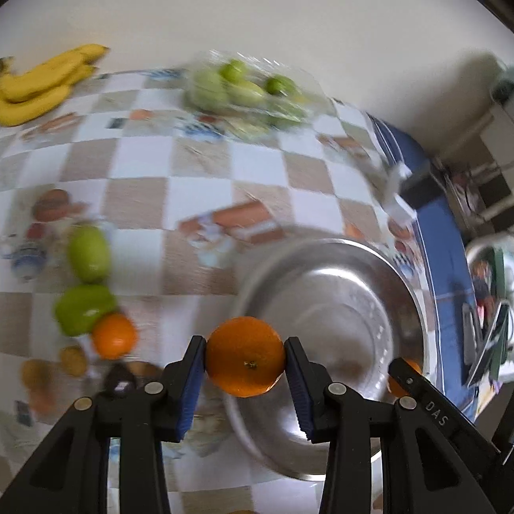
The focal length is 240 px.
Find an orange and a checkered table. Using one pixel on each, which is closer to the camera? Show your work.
Orange: pixel (245, 357), depth ≈ 10.6 cm
Checkered table: pixel (143, 166), depth ≈ 22.6 cm
Depths: 10.6 < 22.6
Closer: orange
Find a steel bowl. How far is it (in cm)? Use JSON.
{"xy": [336, 277], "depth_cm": 24.3}
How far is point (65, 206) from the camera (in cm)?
19.5
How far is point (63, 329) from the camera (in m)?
0.15
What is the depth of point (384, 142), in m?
0.36
